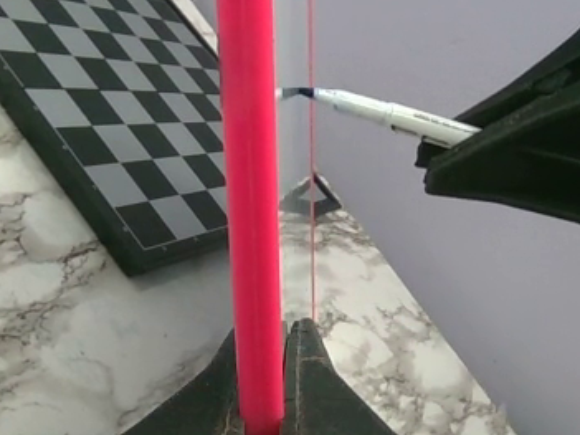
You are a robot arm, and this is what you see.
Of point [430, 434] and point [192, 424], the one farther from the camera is point [430, 434].
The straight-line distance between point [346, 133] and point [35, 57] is 15.8 inches.
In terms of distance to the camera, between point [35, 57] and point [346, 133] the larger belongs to point [346, 133].
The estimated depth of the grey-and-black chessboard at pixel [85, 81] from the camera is 19.8 inches.
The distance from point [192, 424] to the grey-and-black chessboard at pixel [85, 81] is 18.1 inches.
